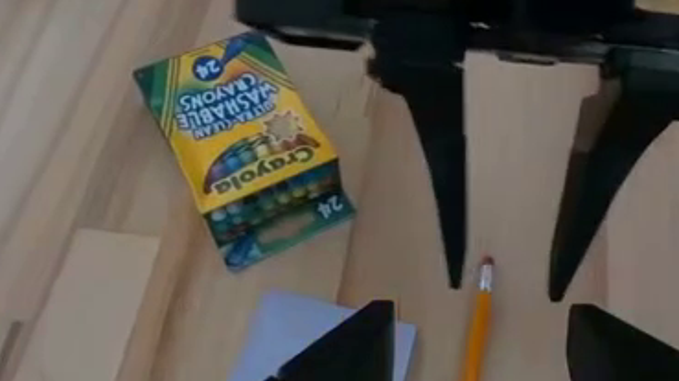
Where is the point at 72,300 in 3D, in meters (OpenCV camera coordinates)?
(-0.126, 0.054, 0.306)

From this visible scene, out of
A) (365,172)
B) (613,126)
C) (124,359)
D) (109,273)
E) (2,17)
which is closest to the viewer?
(613,126)

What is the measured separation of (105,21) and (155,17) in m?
0.03

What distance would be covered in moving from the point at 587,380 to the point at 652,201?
27.5 cm

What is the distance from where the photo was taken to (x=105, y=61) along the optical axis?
0.38 metres

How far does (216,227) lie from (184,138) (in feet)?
0.17

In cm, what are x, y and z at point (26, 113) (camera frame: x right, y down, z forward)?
(-16.9, -4.1, 36.1)

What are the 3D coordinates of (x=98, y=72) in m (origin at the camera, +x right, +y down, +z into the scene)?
(-0.136, -0.067, 0.374)

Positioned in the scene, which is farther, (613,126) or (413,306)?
(413,306)

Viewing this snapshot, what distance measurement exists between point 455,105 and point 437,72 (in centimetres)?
1.2

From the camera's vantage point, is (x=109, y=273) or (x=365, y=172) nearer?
(x=109, y=273)

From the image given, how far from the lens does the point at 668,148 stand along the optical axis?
0.34 m

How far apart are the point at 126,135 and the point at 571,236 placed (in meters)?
0.26

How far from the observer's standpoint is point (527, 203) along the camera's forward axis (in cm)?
32.5

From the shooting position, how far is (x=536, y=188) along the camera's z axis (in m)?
0.33

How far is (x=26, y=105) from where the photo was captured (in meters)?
0.36

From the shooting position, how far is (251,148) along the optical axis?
316mm

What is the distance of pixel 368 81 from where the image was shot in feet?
1.21

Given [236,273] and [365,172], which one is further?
[365,172]

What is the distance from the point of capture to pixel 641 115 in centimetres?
16.7

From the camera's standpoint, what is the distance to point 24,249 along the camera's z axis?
320 mm

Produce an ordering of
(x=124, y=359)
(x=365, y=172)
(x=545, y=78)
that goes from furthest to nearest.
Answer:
(x=545, y=78) > (x=365, y=172) > (x=124, y=359)

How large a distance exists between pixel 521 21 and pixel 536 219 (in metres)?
0.17
